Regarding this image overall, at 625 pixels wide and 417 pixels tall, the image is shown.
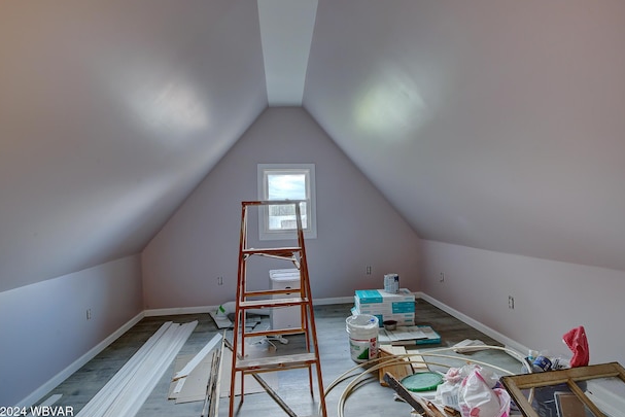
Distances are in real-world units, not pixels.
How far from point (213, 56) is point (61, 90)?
1.10m

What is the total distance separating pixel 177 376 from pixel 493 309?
3.02m

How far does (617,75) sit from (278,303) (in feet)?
6.26

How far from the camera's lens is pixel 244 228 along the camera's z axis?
224cm

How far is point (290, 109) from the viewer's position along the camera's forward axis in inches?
178

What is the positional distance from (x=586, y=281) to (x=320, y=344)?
2.27m

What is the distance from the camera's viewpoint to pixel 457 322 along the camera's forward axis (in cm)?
358

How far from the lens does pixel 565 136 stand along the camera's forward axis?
142cm

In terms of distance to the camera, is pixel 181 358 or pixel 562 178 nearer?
pixel 562 178

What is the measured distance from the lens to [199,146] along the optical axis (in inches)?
123

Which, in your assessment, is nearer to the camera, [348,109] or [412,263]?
[348,109]

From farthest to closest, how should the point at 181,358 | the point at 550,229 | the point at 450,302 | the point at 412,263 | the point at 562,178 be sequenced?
the point at 412,263
the point at 450,302
the point at 181,358
the point at 550,229
the point at 562,178

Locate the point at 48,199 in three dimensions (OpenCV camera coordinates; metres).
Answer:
(-1.42, -0.05, 1.72)

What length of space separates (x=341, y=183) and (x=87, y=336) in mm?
3377

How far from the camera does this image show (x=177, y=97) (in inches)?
83.0

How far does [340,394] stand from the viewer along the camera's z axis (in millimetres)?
2276

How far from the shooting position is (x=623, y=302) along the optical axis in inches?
76.4

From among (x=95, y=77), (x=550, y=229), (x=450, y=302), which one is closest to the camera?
(x=95, y=77)

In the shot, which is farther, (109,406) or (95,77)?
(109,406)

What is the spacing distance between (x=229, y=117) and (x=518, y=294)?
129 inches

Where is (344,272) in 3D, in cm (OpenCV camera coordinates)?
(47, 93, 453)

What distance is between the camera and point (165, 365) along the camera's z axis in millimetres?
2814

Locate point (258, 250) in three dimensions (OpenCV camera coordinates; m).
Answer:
(-0.35, 0.28, 2.08)
